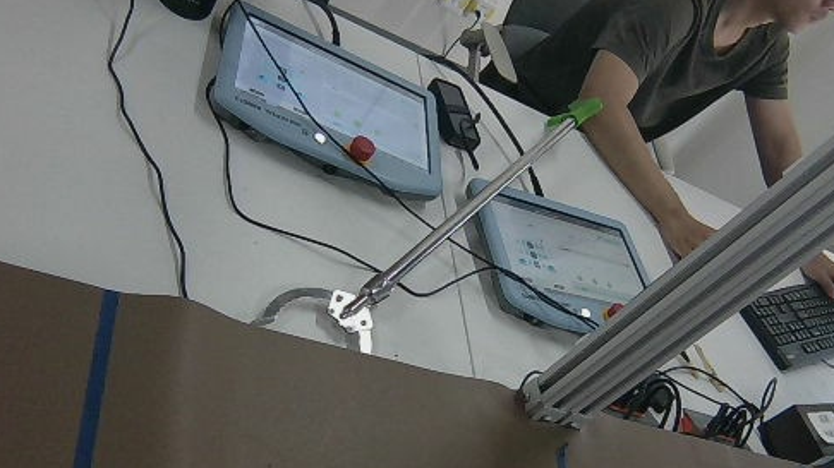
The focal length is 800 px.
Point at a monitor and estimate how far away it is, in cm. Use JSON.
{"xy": [270, 62], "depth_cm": 96.5}
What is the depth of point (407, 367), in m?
0.677
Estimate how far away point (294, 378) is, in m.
0.603
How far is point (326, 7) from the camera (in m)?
1.155
